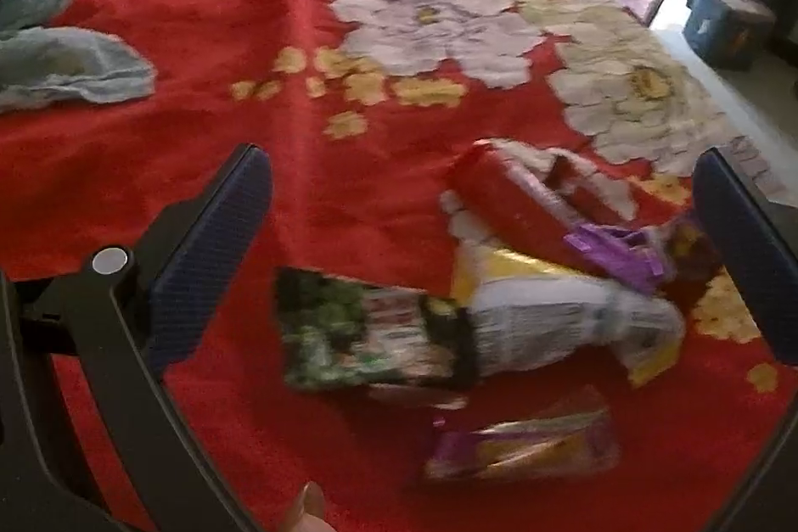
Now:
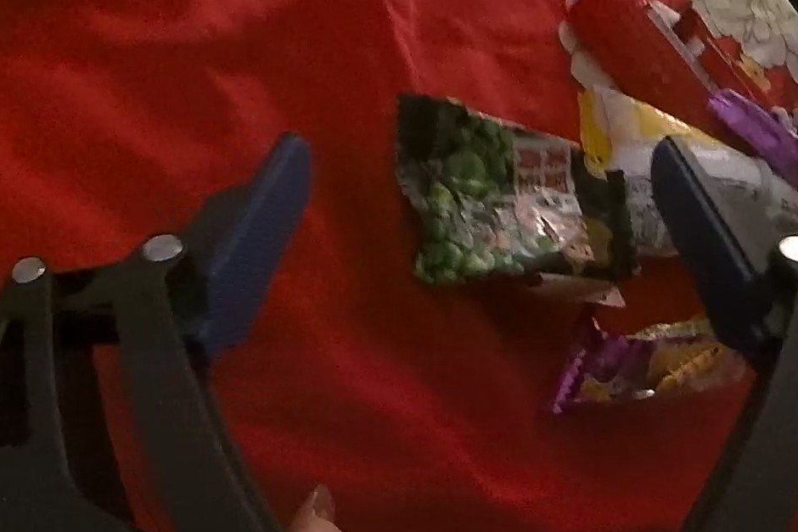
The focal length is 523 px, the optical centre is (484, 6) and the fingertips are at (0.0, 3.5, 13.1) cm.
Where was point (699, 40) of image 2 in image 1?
[568, 182]
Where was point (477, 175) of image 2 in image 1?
[338, 318]
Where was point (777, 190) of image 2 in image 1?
[626, 304]
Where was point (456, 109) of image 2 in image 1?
[315, 275]
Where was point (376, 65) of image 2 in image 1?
[267, 249]
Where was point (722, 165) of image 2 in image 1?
[563, 291]
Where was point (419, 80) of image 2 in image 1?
[300, 257]
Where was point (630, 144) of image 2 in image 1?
[483, 285]
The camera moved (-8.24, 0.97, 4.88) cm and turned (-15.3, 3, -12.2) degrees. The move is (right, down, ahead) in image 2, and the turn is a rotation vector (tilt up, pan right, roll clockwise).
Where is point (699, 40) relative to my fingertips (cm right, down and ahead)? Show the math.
Match in image 1: (568, 182)
Lens distortion: small
Corrected for the turn = (568, 182) rotated by (15.3, -3, 12.2) degrees = (514, 46)
Parallax in x = 514 - 699 = -185 px
Pixels from centre = 514 - 484 = 30 px
Depth = (focal length * move right - pixels from centre * move ahead) / parallax = (523 * (-8.24) - 30 * 4.88) / (-185) = (-4309.52 - 146.4) / (-185) = -4455.92 / (-185) = 24.1 cm
Right of the camera ≈ 10.5 cm
Down from the camera ≈ 1.6 cm
Offset = (right, down, depth) - fingertips = (10.5, 1.6, 24.1) - (0.0, 3.5, 13.1) = (10.5, -1.9, 11.0) cm
Is that point where the fingertips would close? no
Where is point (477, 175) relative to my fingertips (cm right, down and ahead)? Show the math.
Match in image 1: (338, 318)
Lens distortion: too large to triangulate
Estimated depth ≈ 13.6 cm
Right of the camera = (x - centre x) * depth / focal length = (477 - 484) * 13.6 / 523 = -0.2 cm
Down from the camera = (y - centre y) * depth / focal length = (175 - 6) * 13.6 / 523 = 4.4 cm
Offset = (right, down, depth) - fingertips = (-0.2, 4.4, 13.6) - (0.0, 3.5, 13.1) = (-0.2, 0.9, 0.5) cm
Is that point where the fingertips would close? maybe
